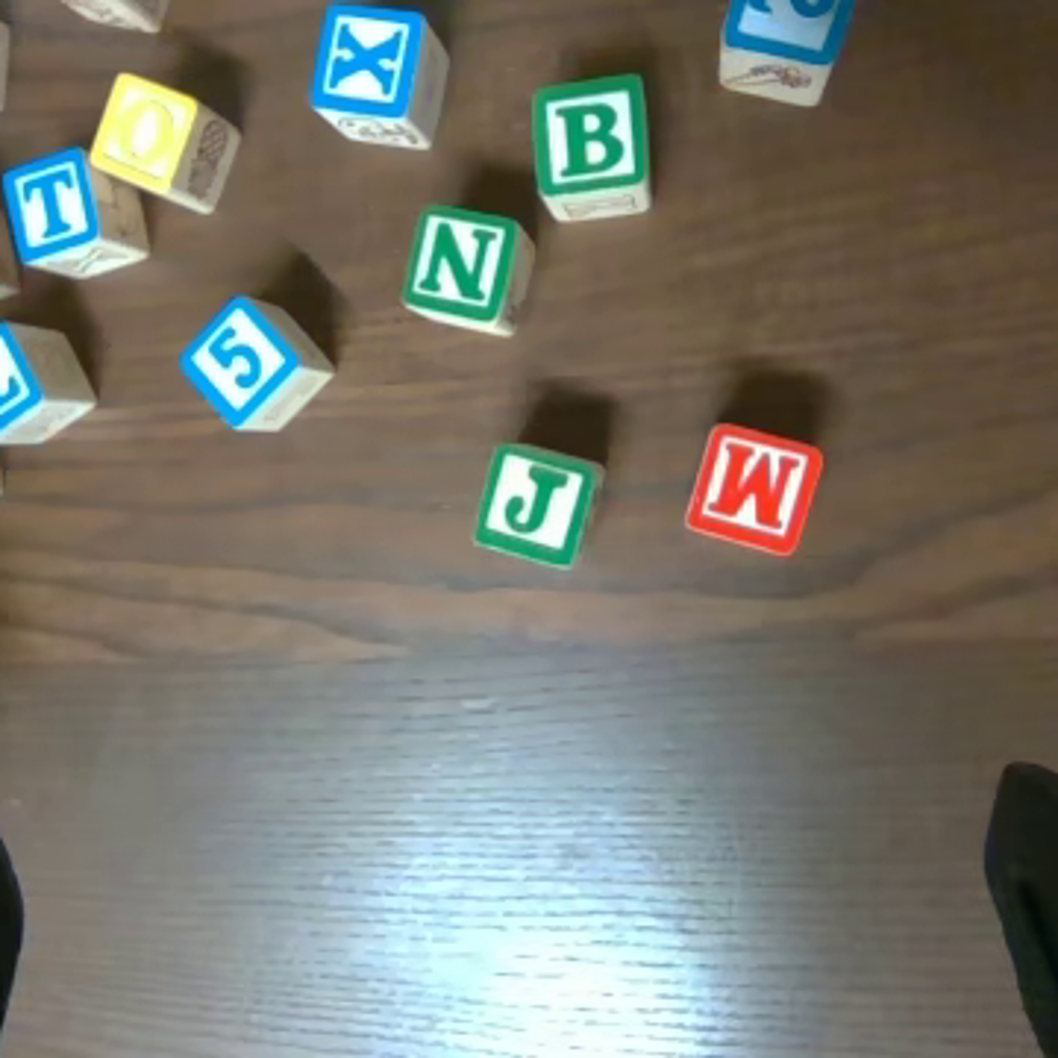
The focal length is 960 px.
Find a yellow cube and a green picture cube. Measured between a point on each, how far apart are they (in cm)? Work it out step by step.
Yellow cube: at (168, 142), depth ≈ 28.8 cm
Green picture cube: at (542, 483), depth ≈ 27.0 cm
Offset in the image plane ≈ 15.3 cm
Depth offset = 28.8 - 27.0 = 1.8 cm
Straight-line distance = sqrt(offset in the image plane^2 + depth offset^2) = sqrt(15.3^2 + 1.8^2) = 15.4 cm
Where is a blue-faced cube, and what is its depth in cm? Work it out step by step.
Pixel: (377, 89)
Opposite edges: (315, 66), (445, 85)
Size in the image = sqrt((445 - 315)^2 + (85 - 66)^2) = 131 px
Physical size ≈ 3.9 cm
Depth = focal length * physical size / size in the image = 960 * 3.9 / 131 = 28.6 cm
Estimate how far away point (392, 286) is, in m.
0.307
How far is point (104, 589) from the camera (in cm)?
33.9
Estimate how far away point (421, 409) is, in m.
0.307
